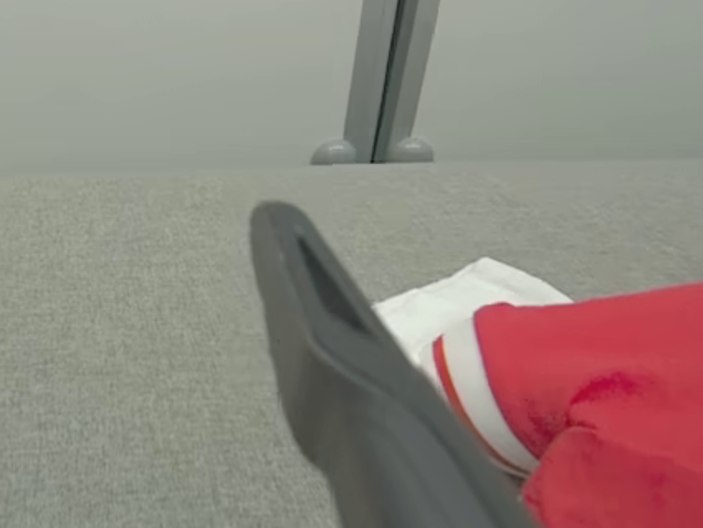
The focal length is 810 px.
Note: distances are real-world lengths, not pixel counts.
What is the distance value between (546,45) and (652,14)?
91mm

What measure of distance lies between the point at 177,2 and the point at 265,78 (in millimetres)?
105

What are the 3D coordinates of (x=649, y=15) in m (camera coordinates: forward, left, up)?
(0.768, -0.251, 0.216)

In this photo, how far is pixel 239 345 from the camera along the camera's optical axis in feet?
0.989

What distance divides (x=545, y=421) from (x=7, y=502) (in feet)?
0.497

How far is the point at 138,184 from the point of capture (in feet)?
1.318

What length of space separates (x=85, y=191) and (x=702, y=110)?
642mm

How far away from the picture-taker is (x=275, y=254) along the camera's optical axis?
0.099m

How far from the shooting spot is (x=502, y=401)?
256 mm

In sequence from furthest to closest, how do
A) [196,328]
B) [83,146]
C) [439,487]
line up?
1. [83,146]
2. [196,328]
3. [439,487]

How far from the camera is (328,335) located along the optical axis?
8.8cm

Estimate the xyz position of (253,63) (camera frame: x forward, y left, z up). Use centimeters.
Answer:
(69.1, 8.0, 17.1)

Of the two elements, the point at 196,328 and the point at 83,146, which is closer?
the point at 196,328

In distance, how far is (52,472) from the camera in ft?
0.776

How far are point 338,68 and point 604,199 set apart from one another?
32.7cm

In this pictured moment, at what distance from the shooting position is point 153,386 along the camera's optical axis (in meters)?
0.275

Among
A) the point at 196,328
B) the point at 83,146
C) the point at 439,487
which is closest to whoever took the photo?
the point at 439,487

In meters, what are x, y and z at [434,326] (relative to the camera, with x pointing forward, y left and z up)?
(0.315, -0.028, -0.022)

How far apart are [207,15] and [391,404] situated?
624 mm

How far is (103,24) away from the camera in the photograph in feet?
2.070

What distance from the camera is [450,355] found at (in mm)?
273

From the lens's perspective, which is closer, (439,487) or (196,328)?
(439,487)
